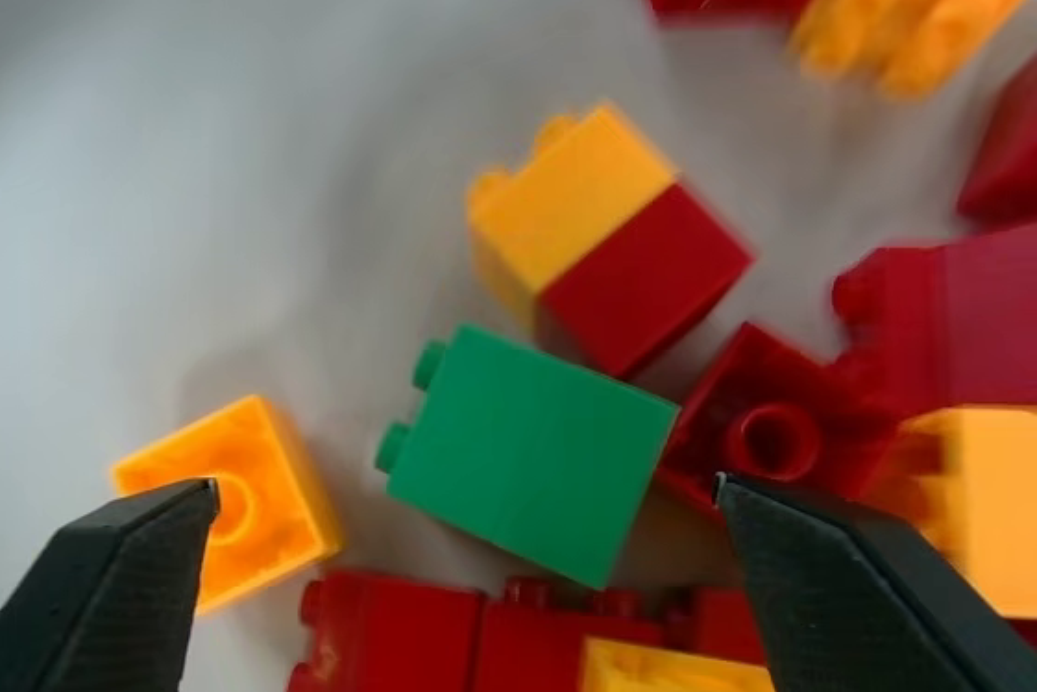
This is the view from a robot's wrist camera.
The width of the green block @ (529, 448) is 3.5cm.
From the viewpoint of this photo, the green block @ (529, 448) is 11.0cm away.
